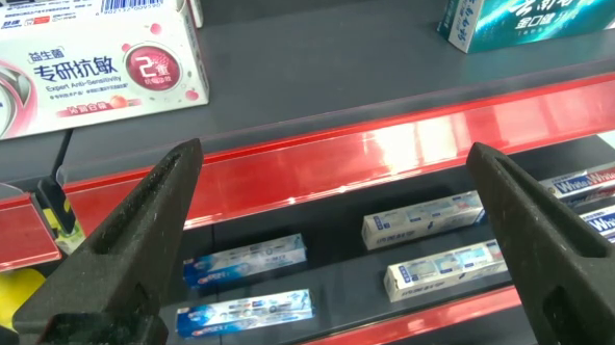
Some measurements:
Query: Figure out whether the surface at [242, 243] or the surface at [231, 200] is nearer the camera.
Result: the surface at [231, 200]
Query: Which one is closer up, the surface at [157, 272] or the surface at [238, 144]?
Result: the surface at [157, 272]
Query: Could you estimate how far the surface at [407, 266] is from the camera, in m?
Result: 0.536 m
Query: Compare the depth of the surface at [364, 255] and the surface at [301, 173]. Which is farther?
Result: the surface at [364, 255]
